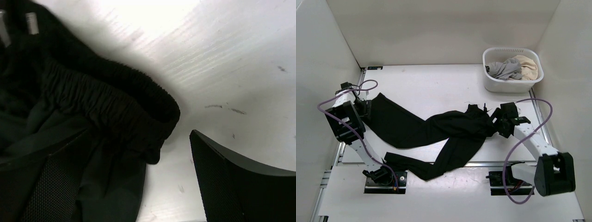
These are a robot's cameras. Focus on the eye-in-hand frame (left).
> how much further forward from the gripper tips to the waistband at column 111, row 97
2.6cm
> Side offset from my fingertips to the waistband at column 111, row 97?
left 2.5cm
